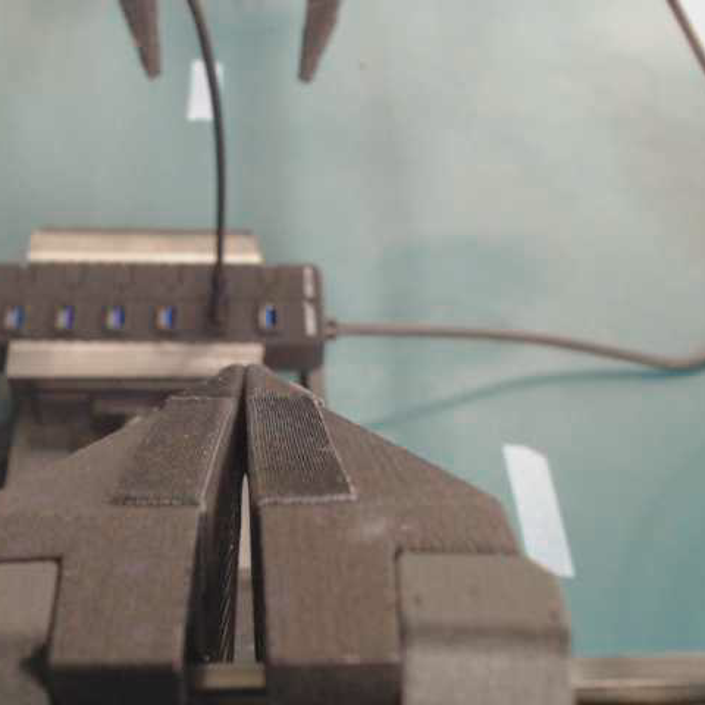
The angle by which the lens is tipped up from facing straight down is 39°.
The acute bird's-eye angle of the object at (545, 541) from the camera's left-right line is 83°.
